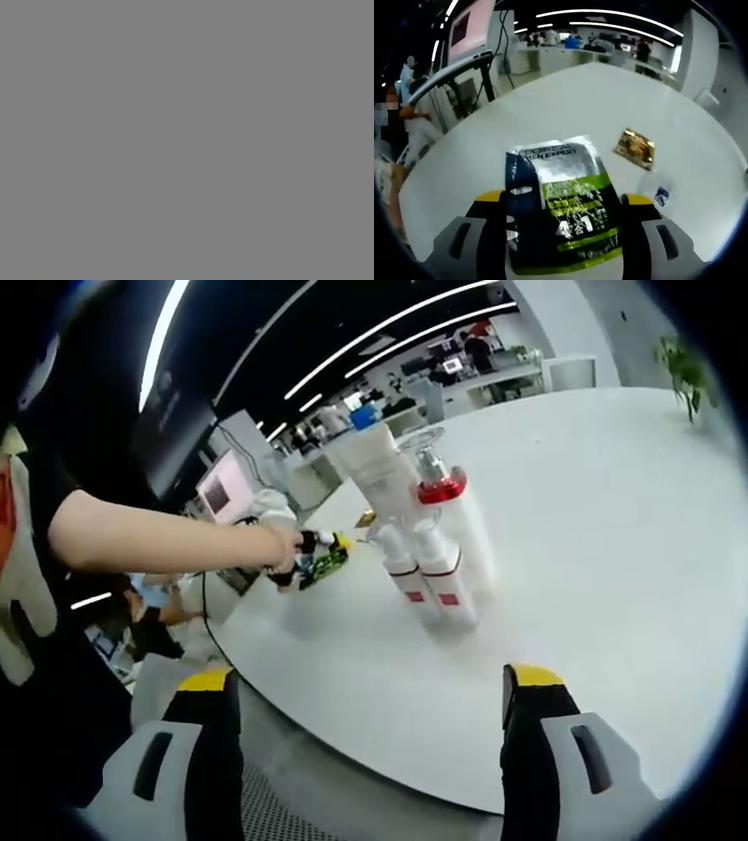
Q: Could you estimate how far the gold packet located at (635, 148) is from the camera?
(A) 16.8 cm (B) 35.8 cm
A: (A)
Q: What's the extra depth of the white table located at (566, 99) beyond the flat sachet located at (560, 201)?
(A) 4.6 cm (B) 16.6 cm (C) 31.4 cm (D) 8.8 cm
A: (B)
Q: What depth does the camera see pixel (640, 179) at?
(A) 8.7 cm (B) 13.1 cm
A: (B)
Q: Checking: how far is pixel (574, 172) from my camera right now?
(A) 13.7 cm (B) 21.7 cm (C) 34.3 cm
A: (A)
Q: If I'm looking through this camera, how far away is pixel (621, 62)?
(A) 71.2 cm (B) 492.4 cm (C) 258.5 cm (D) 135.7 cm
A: (D)
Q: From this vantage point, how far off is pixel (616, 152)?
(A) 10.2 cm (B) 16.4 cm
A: (B)
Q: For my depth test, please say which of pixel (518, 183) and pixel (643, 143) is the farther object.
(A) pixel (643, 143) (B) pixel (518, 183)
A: (A)
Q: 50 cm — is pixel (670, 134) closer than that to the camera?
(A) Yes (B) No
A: (A)
